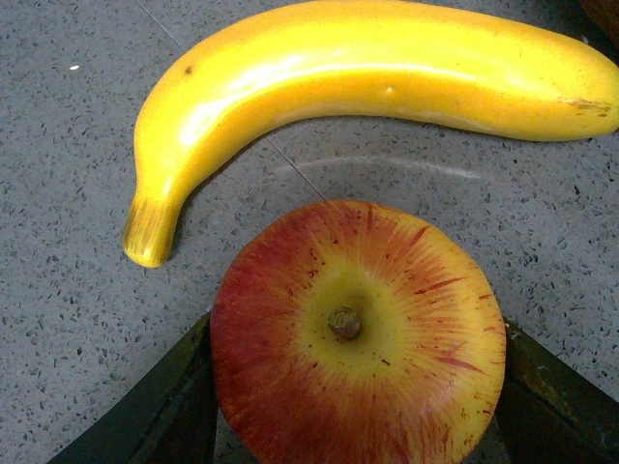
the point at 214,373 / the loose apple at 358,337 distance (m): 0.031
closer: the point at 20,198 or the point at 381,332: point at 381,332
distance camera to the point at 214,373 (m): 0.080
